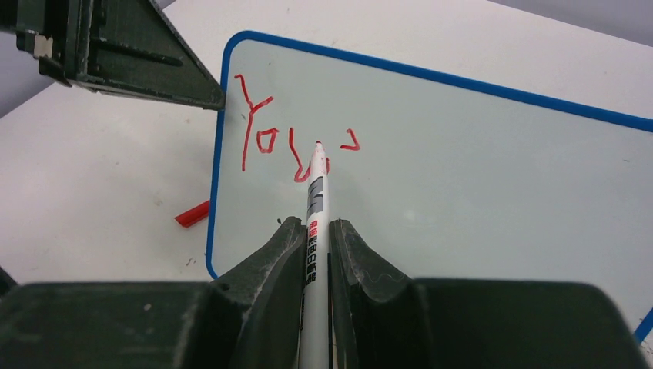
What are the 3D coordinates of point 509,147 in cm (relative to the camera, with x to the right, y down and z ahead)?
(10.6, -2.1, 19.0)

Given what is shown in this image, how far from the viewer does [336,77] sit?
212 millimetres

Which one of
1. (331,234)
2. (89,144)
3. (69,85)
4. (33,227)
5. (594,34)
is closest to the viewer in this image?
(331,234)

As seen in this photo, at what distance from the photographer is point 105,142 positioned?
16.55 inches

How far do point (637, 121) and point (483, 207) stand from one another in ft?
0.280

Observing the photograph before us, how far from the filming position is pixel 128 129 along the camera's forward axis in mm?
431

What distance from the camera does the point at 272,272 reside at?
0.082 metres

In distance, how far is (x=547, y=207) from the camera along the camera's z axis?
0.632 ft

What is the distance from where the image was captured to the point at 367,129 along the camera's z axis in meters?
0.215

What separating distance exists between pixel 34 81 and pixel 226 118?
426 millimetres

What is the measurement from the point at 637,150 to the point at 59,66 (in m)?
0.308

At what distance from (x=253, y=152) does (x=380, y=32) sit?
0.373 m

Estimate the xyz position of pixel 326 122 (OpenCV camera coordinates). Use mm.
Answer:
(2, -41, 223)

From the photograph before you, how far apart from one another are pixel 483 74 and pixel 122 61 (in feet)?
1.438

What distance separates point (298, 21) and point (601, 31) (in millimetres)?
467

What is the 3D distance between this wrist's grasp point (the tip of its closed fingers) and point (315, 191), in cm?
1.8

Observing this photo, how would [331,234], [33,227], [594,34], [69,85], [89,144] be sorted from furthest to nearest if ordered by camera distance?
[594,34] → [89,144] → [33,227] → [69,85] → [331,234]

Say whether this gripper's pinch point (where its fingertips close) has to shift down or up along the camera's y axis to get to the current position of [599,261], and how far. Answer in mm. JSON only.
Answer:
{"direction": "down", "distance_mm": 27}

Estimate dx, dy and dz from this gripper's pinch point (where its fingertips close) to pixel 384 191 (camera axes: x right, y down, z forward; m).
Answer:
(0.043, -0.014, 0.074)

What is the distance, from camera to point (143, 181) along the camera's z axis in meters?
0.386

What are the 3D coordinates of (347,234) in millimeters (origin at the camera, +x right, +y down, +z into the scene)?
(8, 18, 118)

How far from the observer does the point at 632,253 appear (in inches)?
7.27

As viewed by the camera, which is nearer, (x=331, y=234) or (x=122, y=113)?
(x=331, y=234)

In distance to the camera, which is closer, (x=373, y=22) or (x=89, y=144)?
(x=89, y=144)

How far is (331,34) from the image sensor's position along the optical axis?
20.51 inches

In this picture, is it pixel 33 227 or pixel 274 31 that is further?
pixel 274 31

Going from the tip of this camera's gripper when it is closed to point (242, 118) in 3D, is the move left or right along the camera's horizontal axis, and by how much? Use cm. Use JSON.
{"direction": "left", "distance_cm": 5.6}
